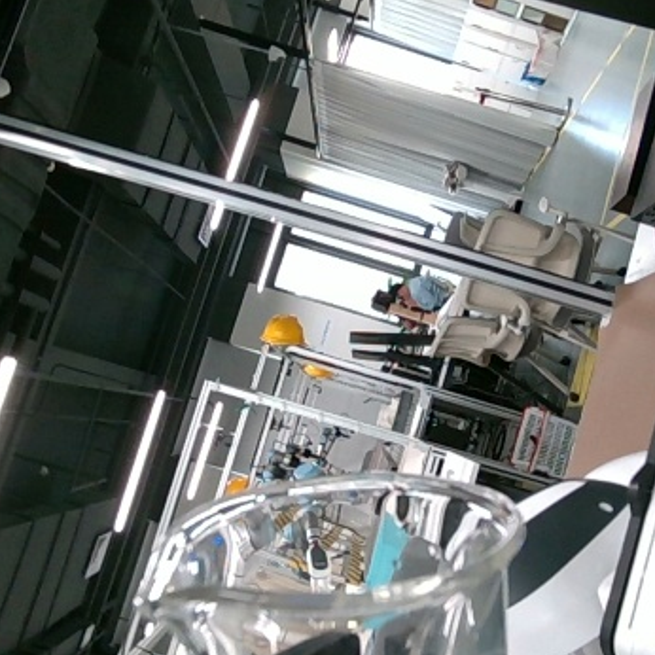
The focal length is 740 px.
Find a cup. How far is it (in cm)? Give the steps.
Position in the image: (334, 606)
Edge pixels: (182, 644), (504, 644)
Size in pixels = 504 - 182 = 322 px
Physical size: about 4.5 cm
Distance from the camera = focal length * physical size / size in pixels = 740 * 4.5 / 322 = 10.3 cm
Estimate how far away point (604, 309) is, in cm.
126.1
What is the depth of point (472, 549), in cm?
12.4
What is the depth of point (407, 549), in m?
0.137
